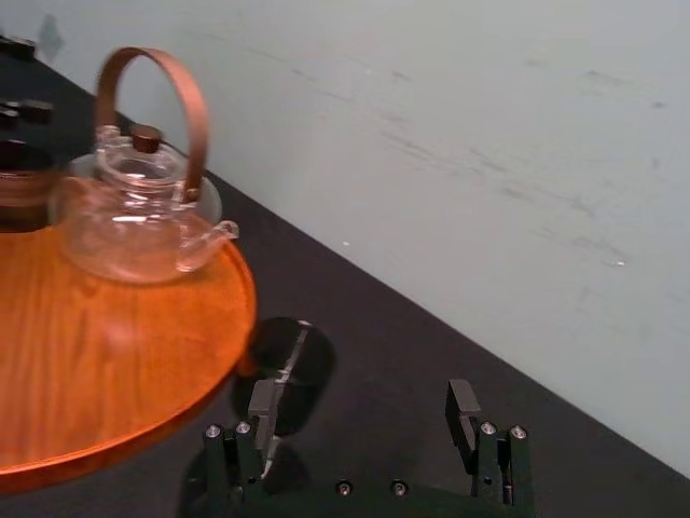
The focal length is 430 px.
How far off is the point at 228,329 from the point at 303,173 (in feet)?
0.82

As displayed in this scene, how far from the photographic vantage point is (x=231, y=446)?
0.15m

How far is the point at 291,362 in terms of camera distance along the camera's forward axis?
34.5 cm

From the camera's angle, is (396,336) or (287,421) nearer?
(287,421)

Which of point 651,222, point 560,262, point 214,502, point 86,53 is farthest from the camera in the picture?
point 86,53

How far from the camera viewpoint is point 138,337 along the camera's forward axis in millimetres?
333

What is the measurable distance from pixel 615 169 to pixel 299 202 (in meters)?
0.35

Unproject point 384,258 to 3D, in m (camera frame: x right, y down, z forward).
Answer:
(0.046, -0.009, 0.525)

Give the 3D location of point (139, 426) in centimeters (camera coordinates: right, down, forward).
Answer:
(-13.6, 10.5, 27.5)

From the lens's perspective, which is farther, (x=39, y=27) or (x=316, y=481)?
(x=39, y=27)

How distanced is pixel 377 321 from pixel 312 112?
260mm

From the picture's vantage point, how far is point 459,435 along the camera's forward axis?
0.522 feet

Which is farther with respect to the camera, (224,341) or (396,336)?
(396,336)

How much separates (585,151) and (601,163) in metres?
0.02

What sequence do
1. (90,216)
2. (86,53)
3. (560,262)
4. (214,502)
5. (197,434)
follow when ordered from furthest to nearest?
(86,53) → (560,262) → (90,216) → (197,434) → (214,502)

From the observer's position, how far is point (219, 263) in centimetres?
44.3

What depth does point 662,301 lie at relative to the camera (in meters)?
0.40

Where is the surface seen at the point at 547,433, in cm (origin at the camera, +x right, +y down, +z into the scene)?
(19.3, 16.2, 40.7)

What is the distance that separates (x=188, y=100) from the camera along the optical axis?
0.32 metres

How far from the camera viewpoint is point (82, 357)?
11.90 inches

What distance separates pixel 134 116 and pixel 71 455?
0.58m

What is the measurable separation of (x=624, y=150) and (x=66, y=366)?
1.571 feet

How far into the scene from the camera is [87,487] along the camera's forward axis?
0.24 meters
